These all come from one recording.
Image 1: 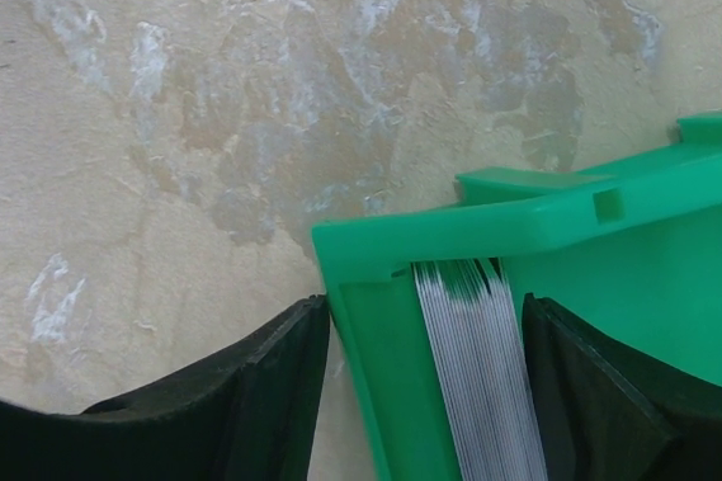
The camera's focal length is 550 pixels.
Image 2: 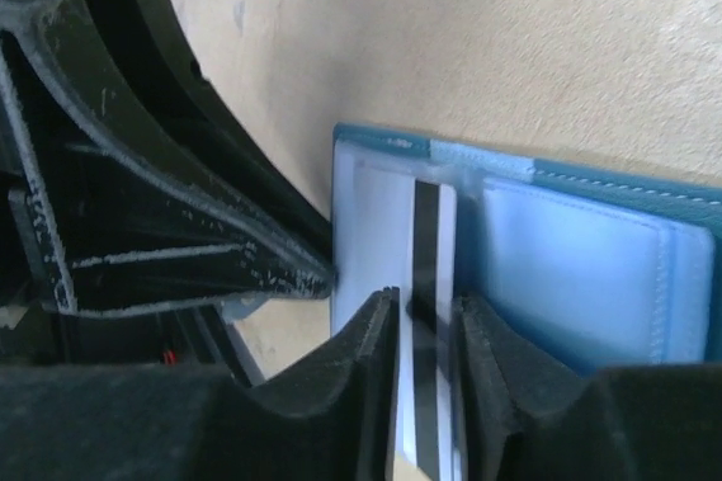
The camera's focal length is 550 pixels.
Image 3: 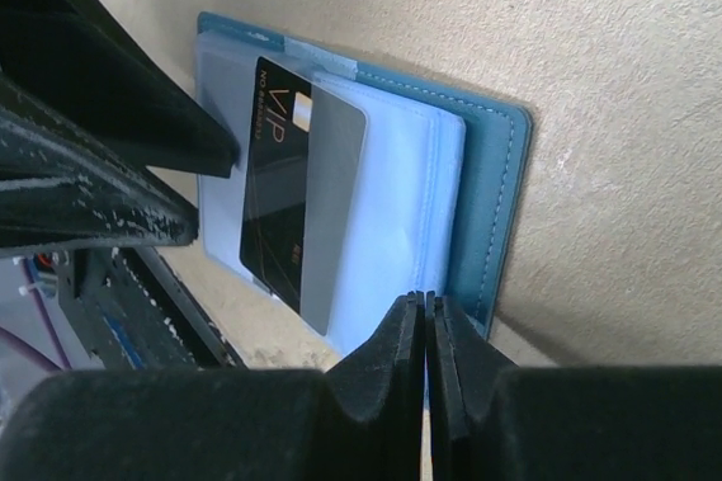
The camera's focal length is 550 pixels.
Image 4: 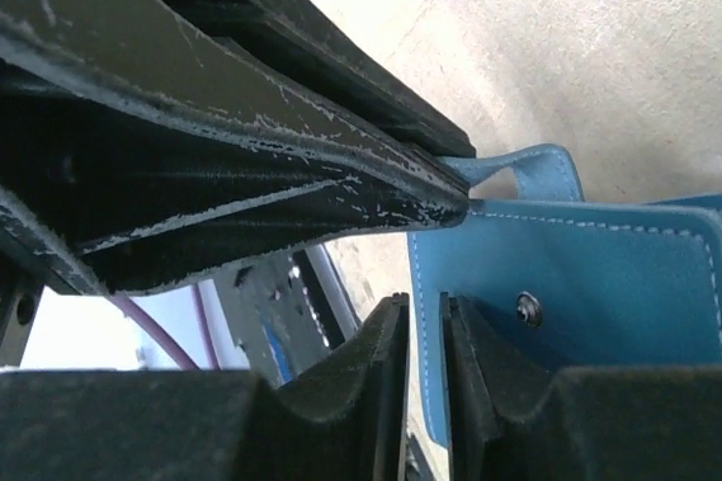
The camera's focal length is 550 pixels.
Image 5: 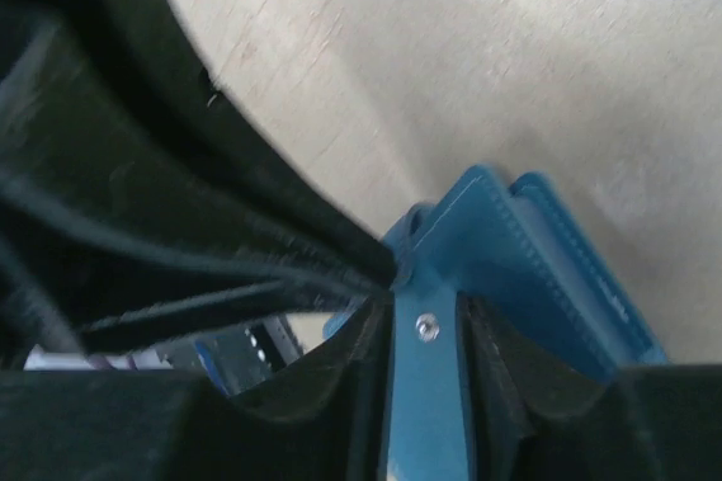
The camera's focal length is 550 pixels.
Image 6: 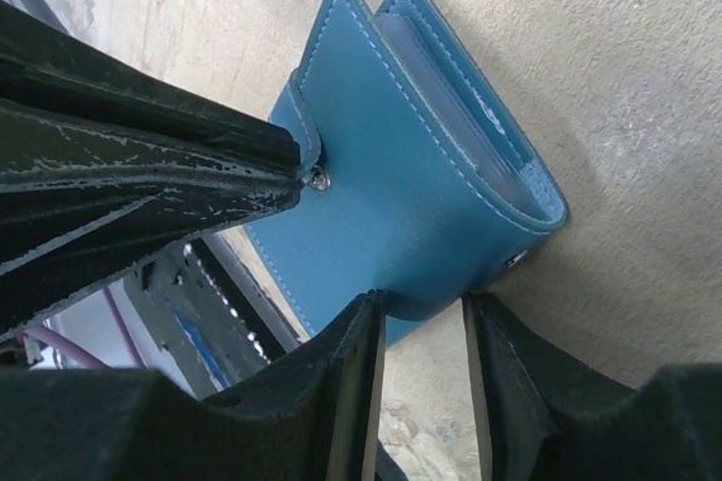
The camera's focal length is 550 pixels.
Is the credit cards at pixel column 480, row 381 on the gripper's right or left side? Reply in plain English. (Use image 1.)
I'd say right.
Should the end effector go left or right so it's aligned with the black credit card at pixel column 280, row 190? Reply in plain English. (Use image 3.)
Easy: left.
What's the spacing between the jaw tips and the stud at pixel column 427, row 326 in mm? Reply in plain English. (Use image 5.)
The stud at pixel column 427, row 326 is 23mm away.
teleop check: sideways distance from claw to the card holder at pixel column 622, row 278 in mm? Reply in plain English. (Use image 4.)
Something like 37mm right.
